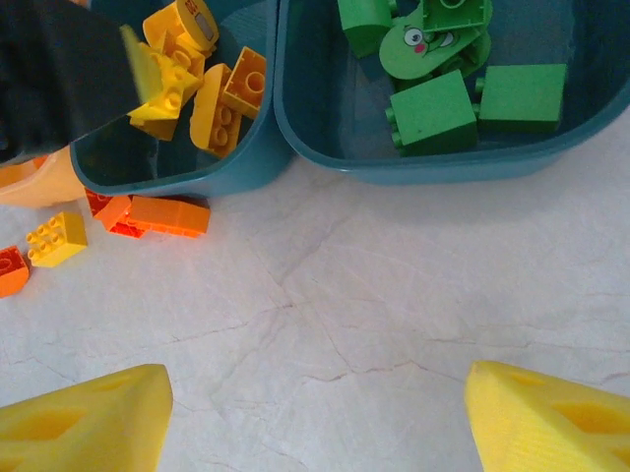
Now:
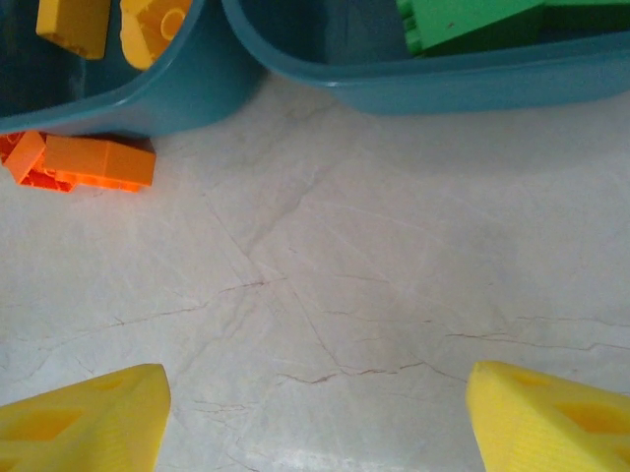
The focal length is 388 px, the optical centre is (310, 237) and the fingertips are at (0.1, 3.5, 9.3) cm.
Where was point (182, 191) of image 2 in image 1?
[230, 237]
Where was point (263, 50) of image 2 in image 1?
[301, 149]
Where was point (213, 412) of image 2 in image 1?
[250, 408]
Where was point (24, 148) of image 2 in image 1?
[114, 205]
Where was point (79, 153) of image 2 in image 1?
[158, 210]
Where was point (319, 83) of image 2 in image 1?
[336, 169]
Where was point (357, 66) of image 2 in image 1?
[359, 161]
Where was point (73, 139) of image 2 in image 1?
[153, 199]
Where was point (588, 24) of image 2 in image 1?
[509, 129]
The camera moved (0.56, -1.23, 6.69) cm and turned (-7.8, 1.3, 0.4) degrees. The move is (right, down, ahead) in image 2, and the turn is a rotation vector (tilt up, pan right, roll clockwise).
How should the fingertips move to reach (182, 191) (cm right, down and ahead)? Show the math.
Same point in image 1: (230, 237)
Lens distortion: small
Without the rotation = (230, 237) rotated by (7.8, -1.3, -0.4) degrees = (220, 184)
Parallax in x = 220 − 182 = 38 px
Pixels from centre = 220 − 310 = -90 px
Depth = (focal length × move right − pixels from centre × move ahead) / parallax = (388 × 0.56 − (-90) × 6.69) / 38 = (217.28 − (-602.1)) / 38 = 819.38 / 38 = 21.6 cm
Right of the camera = (x − centre x) × depth / focal length = (182 − 310) × 21.6 / 388 = -7.1 cm
Down from the camera = (y − centre y) × depth / focal length = (191 − 237) × 21.6 / 388 = -2.6 cm
From the fingertips = (right, down, depth) − fingertips = (-7.1, -2.6, 21.6) − (0.1, 3.5, 9.3) = (-7.2, -6.1, 12.3) cm
Is that point where the fingertips would close? no
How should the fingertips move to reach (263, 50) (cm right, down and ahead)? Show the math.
Same point in image 1: (301, 149)
Lens distortion: small
Without the rotation = (301, 149) rotated by (7.8, -1.3, -0.4) degrees = (291, 91)
Parallax in y = 91 − 50 = 41 px
Pixels from centre = 91 − 237 = -146 px
Depth = (focal length × move down − pixels from centre × move ahead) / parallax = (388 × (-1.23) − (-146) × 6.69) / 41 = (-477.24 − (-976.74)) / 41 = 499.5 / 41 = 12.2 cm
Right of the camera = (x − centre x) × depth / focal length = (263 − 310) × 12.2 / 388 = -1.5 cm
Down from the camera = (y − centre y) × depth / focal length = (50 − 237) × 12.2 / 388 = -5.9 cm
From the fingertips = (right, down, depth) − fingertips = (-1.5, -5.9, 12.2) − (0.1, 3.5, 9.3) = (-1.6, -9.4, 2.9) cm
Is that point where the fingertips would close? no
